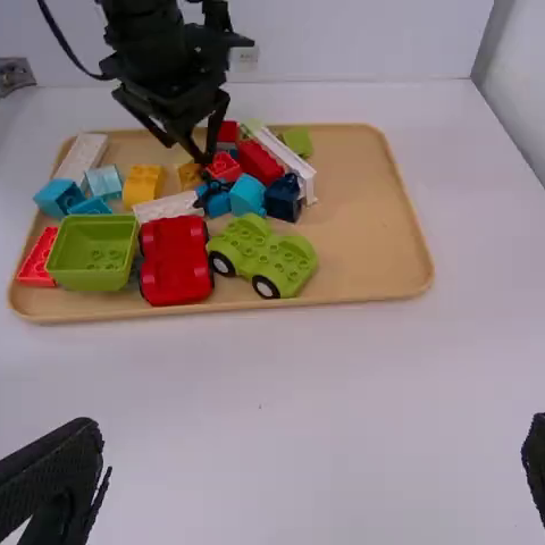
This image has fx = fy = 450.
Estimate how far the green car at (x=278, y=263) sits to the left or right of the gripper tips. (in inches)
1.3 inches left

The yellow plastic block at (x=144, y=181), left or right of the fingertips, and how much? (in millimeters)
177 millimeters left

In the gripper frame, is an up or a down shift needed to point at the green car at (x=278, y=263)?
down

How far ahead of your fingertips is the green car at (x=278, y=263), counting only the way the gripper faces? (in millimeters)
290 millimeters

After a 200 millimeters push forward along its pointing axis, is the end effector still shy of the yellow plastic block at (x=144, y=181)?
yes

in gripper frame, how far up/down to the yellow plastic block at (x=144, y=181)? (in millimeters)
38 millimeters down

